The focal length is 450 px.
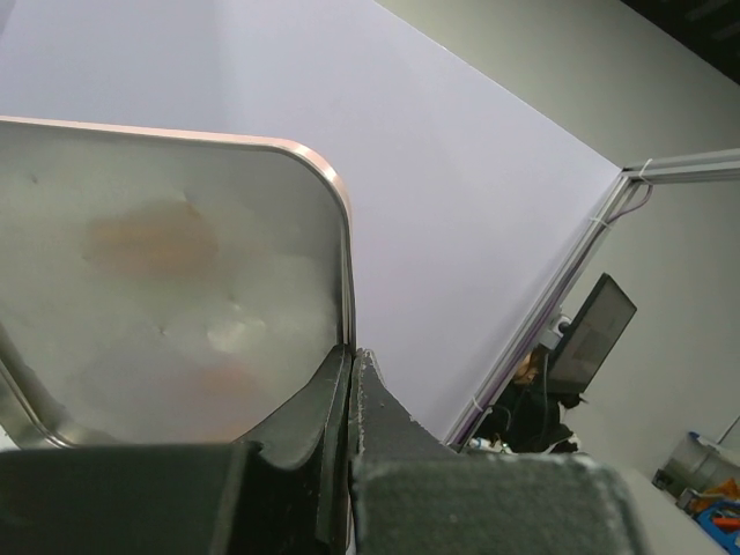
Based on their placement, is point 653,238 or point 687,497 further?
point 687,497

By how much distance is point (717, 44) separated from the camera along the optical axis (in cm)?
180.8

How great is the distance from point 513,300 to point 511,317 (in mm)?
33

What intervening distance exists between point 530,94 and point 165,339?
6.529 feet

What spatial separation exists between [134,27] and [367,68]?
13.97 inches

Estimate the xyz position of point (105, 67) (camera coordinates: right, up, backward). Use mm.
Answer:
(-416, 327, -683)

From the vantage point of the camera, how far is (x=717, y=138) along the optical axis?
1.97 metres

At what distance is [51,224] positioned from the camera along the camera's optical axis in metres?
0.14

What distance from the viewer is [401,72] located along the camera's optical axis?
27.90 inches

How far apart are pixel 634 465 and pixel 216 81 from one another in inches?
101.69

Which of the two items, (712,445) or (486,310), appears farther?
(712,445)

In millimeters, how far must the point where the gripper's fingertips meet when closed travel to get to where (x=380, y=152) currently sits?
632

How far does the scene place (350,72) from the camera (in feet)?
2.31

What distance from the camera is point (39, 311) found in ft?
0.52

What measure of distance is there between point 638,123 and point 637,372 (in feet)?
3.82

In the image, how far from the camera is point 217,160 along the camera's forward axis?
11.6cm

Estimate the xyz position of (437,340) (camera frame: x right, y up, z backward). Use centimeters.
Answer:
(10.9, -10.7, -81.6)

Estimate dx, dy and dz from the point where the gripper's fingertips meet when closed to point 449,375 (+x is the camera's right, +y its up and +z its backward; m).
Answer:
(0.140, -0.149, -0.684)

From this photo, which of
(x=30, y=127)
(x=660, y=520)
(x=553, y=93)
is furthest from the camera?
(x=660, y=520)

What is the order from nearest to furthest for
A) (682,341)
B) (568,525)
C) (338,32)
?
(568,525) < (338,32) < (682,341)

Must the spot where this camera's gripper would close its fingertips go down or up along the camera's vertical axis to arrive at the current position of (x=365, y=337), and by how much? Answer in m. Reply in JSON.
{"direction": "down", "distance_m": 0.075}

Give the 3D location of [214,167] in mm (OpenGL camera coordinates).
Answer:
(-43, 30, -118)

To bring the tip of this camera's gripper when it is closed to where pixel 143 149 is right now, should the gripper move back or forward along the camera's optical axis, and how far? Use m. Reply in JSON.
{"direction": "back", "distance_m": 0.029}

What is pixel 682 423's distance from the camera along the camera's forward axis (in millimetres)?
2282

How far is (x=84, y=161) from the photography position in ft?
0.41

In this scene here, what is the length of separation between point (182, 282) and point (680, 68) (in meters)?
2.38

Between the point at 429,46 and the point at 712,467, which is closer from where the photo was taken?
the point at 429,46
